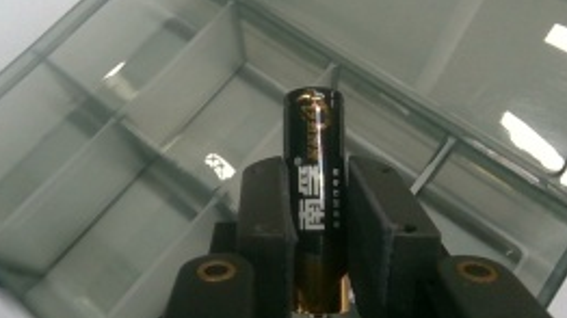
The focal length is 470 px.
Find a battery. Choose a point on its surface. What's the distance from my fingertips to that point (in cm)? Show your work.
Where the fingertips would meet: pixel (309, 204), depth ≈ 11.2 cm
Battery: pixel (312, 122), depth ≈ 10.0 cm
Forward = object depth - fingertip depth = 10.0 - 11.2 = -1.2 cm
Right of the fingertips ≈ 0.0 cm
Down from the fingertips ≈ -1.8 cm
Total distance = √(forward² + right² + down²) = √((-1.2)² + 0.0² + (-1.8)²) = 2.2 cm
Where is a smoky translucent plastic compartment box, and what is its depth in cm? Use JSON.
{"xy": [72, 176], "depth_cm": 16.4}
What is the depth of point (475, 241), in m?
0.18
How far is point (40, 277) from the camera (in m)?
0.18
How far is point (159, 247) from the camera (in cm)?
18.8
